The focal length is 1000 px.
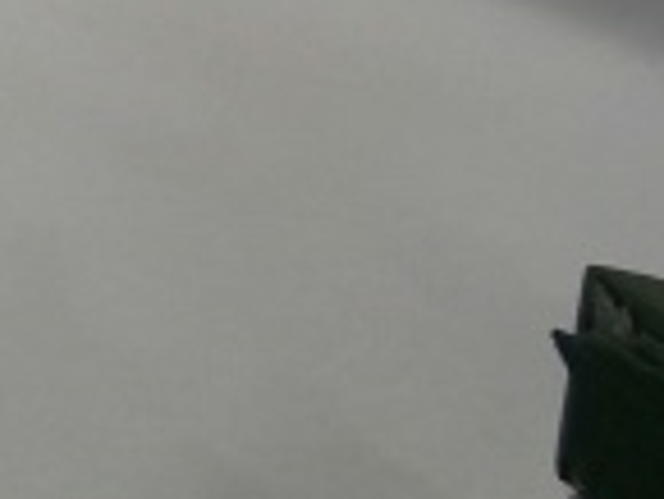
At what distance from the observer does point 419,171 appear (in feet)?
0.623

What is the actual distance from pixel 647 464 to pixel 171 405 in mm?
89

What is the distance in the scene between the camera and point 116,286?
0.567 ft

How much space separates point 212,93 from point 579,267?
75 mm

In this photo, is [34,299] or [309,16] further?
[309,16]

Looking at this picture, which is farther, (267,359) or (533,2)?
(533,2)

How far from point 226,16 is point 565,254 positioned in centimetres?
8.2

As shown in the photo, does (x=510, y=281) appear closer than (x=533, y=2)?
Yes

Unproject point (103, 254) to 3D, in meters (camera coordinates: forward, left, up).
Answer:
(0.176, 0.041, -0.001)

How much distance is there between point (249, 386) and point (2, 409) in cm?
4.1

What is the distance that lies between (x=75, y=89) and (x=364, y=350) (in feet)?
0.257

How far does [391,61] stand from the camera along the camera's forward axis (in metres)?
0.203

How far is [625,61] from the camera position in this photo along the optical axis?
0.677 feet

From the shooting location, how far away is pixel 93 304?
0.171m

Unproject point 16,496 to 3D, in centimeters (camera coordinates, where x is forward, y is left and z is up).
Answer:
(15.2, 5.0, -3.9)

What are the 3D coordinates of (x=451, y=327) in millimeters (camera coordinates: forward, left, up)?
(174, -19, -13)

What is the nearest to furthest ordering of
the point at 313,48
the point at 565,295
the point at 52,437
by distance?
1. the point at 52,437
2. the point at 565,295
3. the point at 313,48

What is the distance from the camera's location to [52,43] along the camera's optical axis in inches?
7.89

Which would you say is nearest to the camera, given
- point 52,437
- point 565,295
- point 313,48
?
point 52,437

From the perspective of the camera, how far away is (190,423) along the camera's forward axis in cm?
16.1

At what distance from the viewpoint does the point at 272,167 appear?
0.188 m

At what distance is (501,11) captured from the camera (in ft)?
0.693
